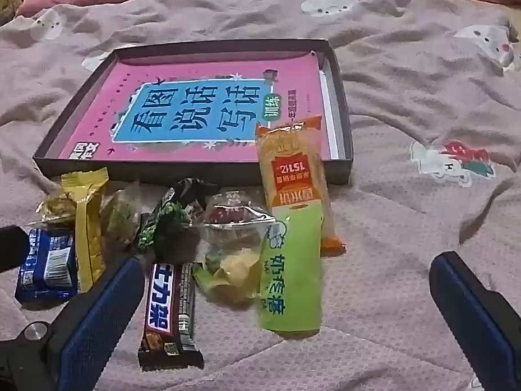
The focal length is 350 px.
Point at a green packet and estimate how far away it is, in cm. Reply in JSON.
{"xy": [291, 245], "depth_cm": 20.3}
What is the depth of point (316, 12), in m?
0.551
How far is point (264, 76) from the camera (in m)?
0.414
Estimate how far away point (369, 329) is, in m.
0.190
